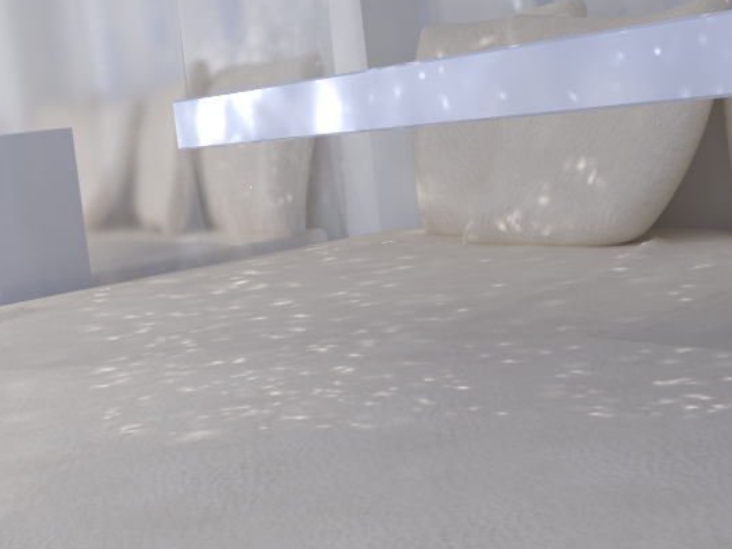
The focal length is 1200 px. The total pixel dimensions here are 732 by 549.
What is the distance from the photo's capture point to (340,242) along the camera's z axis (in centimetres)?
288

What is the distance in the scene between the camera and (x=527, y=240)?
2410mm

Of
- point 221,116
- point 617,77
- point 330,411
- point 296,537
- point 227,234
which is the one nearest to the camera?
point 296,537

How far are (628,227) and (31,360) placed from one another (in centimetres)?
108

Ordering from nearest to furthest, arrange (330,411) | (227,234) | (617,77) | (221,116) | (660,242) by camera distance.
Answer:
(617,77), (330,411), (221,116), (660,242), (227,234)

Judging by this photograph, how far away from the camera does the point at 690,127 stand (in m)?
2.19

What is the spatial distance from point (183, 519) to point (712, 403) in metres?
0.51

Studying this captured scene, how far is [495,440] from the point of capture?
1.09 meters

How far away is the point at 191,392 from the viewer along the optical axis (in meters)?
1.35

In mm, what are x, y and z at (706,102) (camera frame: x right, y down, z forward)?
(612, -312, 2208)

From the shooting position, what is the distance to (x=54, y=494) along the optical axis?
3.36 feet

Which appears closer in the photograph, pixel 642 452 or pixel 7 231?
pixel 642 452

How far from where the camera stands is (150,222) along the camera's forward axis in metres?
2.80

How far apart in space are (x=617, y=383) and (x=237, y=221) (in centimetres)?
180

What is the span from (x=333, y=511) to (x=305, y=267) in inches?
60.4

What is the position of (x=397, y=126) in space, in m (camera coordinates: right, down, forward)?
(0.03, -0.15, 1.24)

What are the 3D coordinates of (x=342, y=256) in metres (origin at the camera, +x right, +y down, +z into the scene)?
(-0.05, -0.04, 2.55)

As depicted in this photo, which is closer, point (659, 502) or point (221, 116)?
point (659, 502)

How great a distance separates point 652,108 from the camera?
223 cm

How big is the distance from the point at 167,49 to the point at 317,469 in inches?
77.0

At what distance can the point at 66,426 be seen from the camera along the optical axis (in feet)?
4.23

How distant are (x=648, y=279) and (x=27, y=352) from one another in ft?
3.10

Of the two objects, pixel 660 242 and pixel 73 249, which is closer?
pixel 660 242
